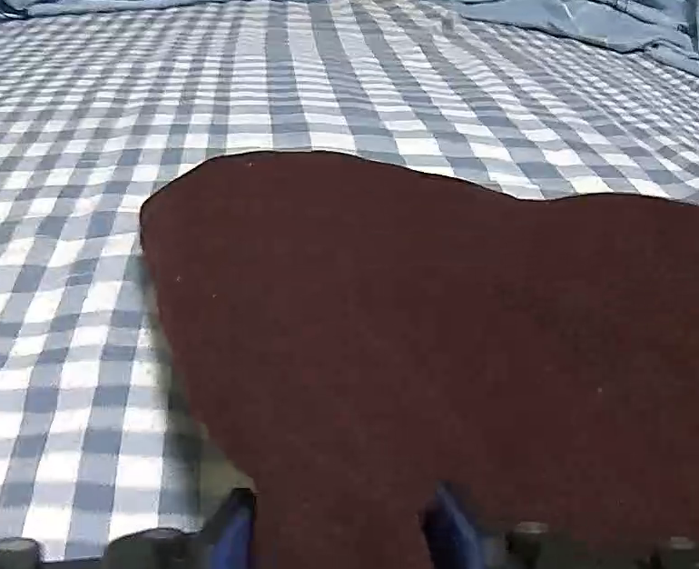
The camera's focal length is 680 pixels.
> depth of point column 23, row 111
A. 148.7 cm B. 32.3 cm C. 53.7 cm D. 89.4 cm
C
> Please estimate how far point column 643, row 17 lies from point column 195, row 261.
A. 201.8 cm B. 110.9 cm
B
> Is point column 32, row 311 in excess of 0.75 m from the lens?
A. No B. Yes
A
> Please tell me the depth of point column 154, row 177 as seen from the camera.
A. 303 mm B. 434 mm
B
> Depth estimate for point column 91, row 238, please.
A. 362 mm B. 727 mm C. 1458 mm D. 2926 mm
A
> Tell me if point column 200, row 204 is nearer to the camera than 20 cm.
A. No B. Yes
A
